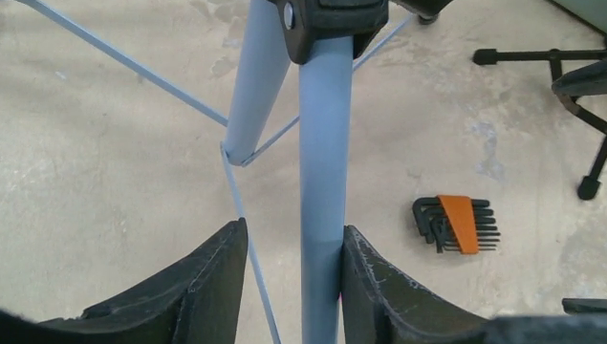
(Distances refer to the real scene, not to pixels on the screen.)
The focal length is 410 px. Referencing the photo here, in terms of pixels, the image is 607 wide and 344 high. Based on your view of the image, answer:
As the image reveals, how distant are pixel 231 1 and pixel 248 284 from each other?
0.753 ft

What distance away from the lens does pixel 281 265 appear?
298mm

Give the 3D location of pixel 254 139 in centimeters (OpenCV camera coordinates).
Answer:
(-2.6, -1.7, 22.1)

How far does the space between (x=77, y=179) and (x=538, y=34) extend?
0.449 meters

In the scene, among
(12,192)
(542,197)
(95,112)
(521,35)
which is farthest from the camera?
(521,35)

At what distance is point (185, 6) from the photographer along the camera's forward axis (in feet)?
1.095

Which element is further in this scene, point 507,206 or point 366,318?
point 507,206

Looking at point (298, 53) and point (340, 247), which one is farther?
point (340, 247)

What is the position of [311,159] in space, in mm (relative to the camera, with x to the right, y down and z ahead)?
(2, -3, 109)

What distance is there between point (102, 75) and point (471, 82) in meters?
0.317

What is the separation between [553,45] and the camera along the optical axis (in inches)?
16.69

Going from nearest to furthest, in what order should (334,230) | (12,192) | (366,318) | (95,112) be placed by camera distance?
(366,318) → (334,230) → (12,192) → (95,112)

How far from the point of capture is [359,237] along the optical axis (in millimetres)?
124

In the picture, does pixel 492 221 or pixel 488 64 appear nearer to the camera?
pixel 492 221

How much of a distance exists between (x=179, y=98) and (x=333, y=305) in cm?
22.8

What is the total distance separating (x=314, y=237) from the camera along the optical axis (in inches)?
4.78

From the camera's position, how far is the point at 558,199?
37.3cm

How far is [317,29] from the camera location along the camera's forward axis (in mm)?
84

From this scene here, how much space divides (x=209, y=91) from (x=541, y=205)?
0.306m

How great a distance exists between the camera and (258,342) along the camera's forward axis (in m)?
0.281

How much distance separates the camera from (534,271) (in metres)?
0.347

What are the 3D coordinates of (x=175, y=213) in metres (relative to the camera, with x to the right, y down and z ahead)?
(-0.089, 0.029, 0.289)

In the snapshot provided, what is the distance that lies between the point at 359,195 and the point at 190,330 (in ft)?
0.827
